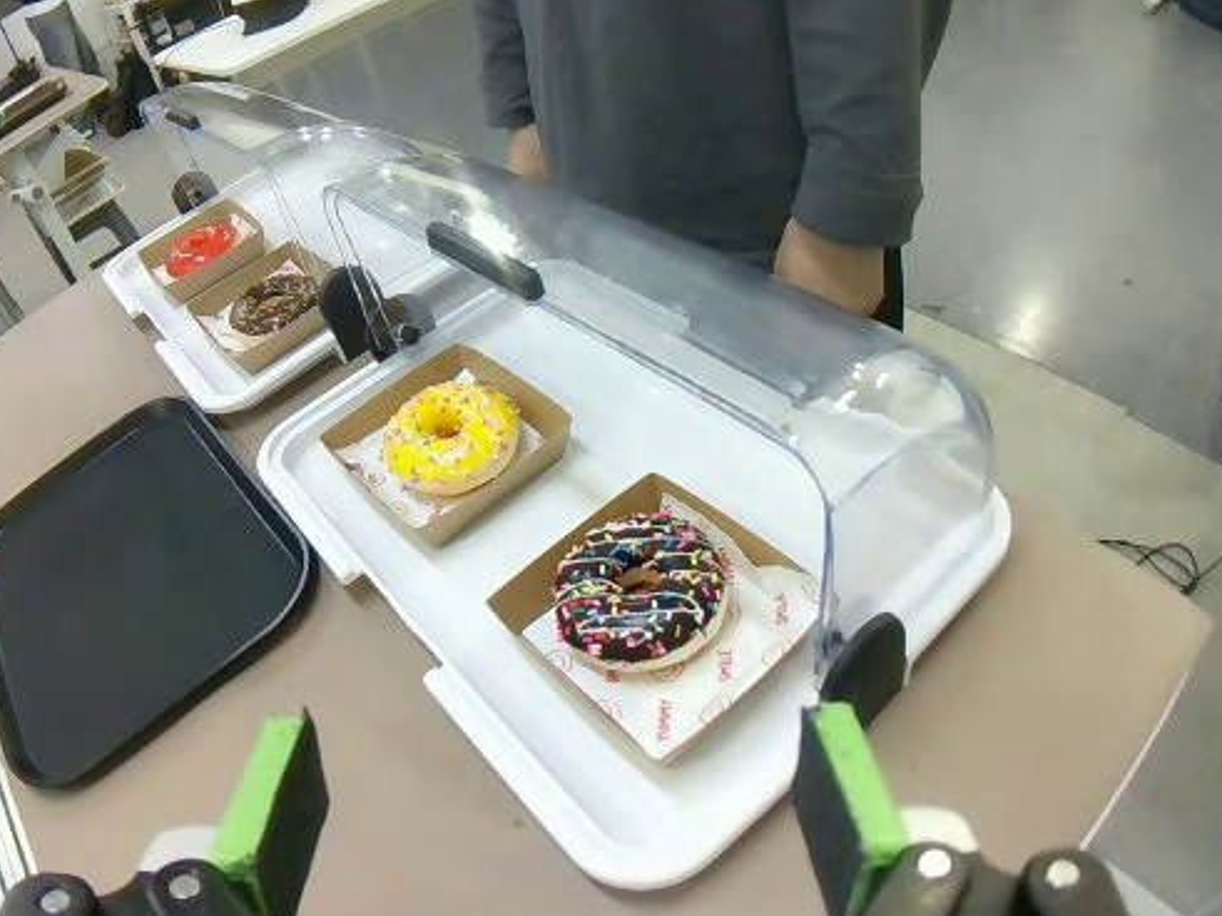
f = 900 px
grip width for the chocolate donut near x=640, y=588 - 9 cm.
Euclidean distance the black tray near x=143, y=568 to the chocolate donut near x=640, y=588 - 39 cm.
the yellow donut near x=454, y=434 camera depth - 60 cm.
